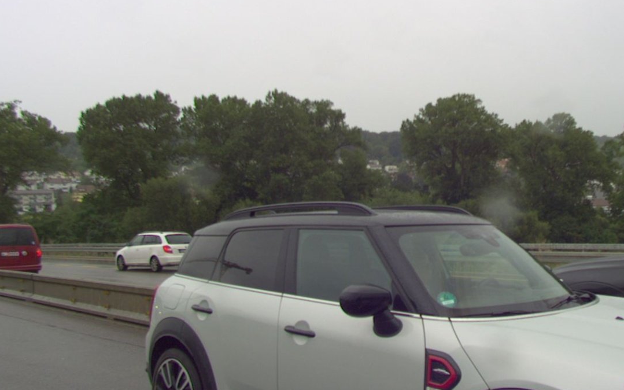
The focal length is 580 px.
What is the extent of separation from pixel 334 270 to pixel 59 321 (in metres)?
7.53

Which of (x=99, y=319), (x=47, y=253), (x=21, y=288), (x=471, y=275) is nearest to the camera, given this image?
(x=471, y=275)

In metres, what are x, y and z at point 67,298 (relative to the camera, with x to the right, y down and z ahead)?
(-4.56, 1.93, 11.64)

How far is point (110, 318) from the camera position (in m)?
10.2

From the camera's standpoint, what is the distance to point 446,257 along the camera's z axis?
4.13m

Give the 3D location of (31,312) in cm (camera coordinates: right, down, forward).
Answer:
(-527, 220, 1178)

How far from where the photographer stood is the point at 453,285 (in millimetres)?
4098

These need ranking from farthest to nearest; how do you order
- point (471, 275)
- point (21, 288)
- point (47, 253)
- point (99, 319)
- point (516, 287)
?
point (47, 253) → point (21, 288) → point (99, 319) → point (471, 275) → point (516, 287)

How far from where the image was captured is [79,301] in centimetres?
1119

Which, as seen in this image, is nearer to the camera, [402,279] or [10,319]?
[402,279]

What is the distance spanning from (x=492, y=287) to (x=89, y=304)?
8847mm

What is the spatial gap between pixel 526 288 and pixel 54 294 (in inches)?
426

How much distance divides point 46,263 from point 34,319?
9.57 m

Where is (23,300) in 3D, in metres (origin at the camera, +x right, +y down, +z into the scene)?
(-6.18, 2.26, 13.45)

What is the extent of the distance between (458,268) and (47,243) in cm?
1814

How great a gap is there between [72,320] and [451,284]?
8.35 m

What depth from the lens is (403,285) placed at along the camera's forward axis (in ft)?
15.2

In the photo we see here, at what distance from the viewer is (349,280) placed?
4471 millimetres

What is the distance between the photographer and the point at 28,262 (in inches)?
750

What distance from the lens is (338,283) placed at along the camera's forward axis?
14.8ft

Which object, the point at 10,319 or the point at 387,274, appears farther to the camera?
the point at 10,319

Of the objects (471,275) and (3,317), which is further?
(3,317)

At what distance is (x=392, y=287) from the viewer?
4.55 metres
